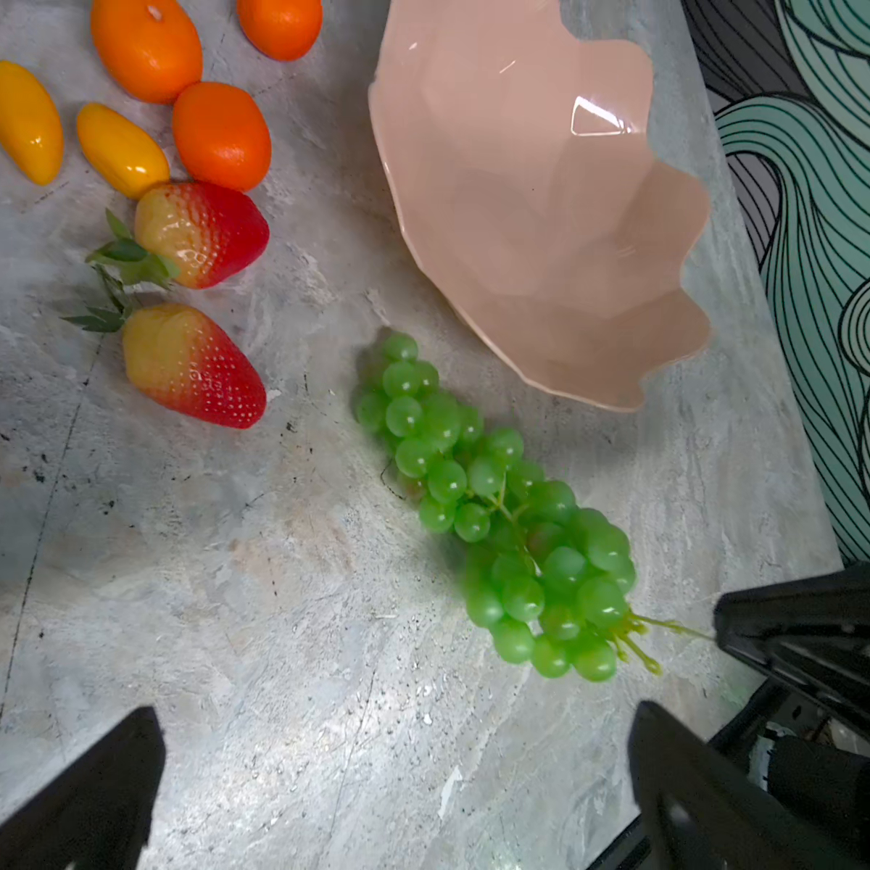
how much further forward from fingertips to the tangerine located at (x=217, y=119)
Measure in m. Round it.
Approximately 0.18 metres.
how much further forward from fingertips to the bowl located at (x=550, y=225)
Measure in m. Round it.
Approximately 0.31 metres.
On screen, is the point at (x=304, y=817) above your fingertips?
No.
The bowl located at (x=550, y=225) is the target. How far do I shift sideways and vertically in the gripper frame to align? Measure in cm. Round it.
The sideways and vertical offset from the gripper's axis to the bowl located at (x=550, y=225) is 11 centimetres right and 6 centimetres up.
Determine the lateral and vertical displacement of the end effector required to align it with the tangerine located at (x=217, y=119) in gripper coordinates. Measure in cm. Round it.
The gripper should go 8 centimetres left and 11 centimetres up.
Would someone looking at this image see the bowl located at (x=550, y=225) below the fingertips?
No.
